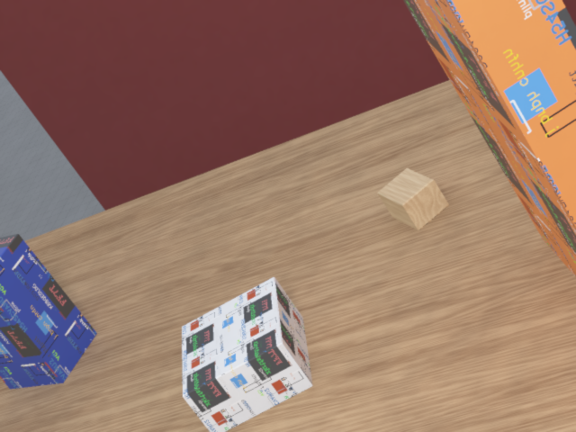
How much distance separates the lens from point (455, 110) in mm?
1407

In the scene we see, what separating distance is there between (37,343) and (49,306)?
38 mm

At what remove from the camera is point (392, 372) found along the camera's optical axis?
1.133 meters

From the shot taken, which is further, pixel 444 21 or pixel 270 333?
pixel 270 333

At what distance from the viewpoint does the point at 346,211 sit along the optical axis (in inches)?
53.79

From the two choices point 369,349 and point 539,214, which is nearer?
point 539,214

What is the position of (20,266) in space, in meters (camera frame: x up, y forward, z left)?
(-0.046, 1.376, 0.244)

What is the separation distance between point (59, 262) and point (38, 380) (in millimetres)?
230

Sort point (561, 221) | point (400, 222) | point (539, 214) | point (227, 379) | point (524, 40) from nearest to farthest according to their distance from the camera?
1. point (524, 40)
2. point (561, 221)
3. point (539, 214)
4. point (227, 379)
5. point (400, 222)

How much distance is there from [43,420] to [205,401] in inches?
9.72

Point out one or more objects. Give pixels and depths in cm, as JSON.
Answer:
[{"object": "box", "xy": [245, 357], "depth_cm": 116.5}]

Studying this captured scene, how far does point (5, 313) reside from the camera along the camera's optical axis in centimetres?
135.6

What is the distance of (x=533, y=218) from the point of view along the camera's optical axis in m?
1.135

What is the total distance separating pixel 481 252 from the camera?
119.7cm

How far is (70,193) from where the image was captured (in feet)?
11.402

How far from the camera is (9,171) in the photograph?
381.0 cm

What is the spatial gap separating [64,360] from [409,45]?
574mm

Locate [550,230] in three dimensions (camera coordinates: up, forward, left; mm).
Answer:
(-11, 1075, -187)
